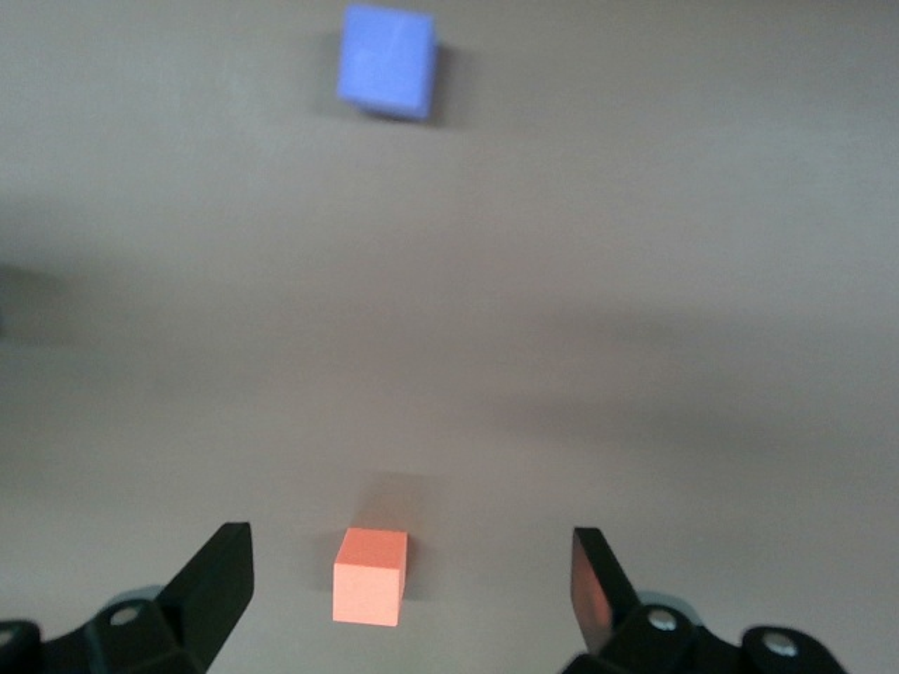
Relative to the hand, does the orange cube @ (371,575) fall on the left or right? Left, judging by the image.
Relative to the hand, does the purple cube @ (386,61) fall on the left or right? Left, judging by the image.
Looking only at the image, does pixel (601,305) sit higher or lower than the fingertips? Pixel (601,305) is higher in the image.
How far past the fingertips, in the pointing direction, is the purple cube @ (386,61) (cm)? 24.4 cm.
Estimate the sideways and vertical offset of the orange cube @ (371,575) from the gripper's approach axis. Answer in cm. Shift 6.1 cm to the left and 19.4 cm down.
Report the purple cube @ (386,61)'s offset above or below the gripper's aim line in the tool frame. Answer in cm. The up/down move of the end effector in its own frame that lines it up with the purple cube @ (386,61) is 22.8 cm up.
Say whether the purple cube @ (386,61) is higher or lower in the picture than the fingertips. The purple cube @ (386,61) is higher in the picture.
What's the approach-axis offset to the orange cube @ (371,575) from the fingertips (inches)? 12.3 in from the fingertips.
